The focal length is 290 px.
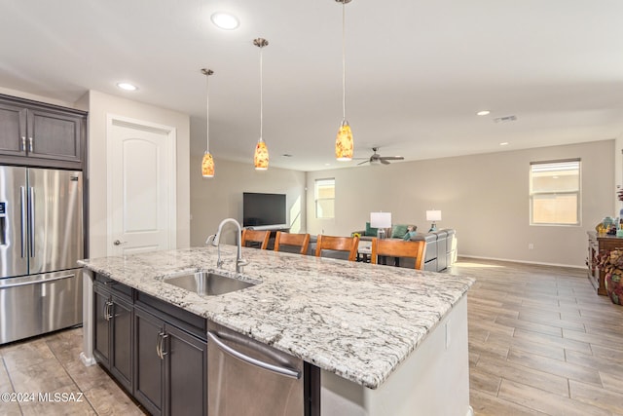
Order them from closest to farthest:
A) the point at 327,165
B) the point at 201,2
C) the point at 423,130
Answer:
the point at 201,2
the point at 423,130
the point at 327,165

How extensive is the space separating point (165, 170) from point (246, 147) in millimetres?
2518

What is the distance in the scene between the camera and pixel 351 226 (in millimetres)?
9242

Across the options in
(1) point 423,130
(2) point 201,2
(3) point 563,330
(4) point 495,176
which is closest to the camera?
(2) point 201,2

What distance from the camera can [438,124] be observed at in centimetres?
447

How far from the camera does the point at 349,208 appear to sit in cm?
927

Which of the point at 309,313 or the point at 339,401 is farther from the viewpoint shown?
the point at 309,313

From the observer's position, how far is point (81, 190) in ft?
10.4

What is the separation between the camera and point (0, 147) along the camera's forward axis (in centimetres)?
272

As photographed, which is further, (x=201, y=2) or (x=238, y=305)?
(x=201, y=2)

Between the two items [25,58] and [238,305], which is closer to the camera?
[238,305]

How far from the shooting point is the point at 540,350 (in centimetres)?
263

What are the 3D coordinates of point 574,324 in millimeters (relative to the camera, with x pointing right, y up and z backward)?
(2822, -1252, -3154)

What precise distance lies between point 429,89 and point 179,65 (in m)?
2.50

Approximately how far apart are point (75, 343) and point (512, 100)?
5.32 meters

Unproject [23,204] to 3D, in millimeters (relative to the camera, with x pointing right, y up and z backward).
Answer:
(-2756, 37, -2820)

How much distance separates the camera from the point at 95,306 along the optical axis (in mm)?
2273

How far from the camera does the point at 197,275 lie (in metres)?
2.04

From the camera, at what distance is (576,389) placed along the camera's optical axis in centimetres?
208

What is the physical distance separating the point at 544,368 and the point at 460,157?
5.83 meters

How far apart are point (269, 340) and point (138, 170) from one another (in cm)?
332

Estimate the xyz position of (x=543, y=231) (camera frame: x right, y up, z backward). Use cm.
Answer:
(495, -50, -628)

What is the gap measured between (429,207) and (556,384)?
19.4ft
